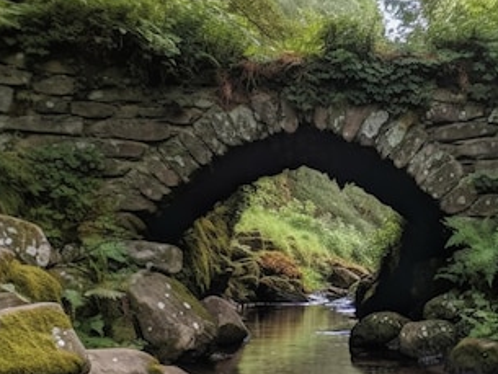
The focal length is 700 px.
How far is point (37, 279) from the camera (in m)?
4.730
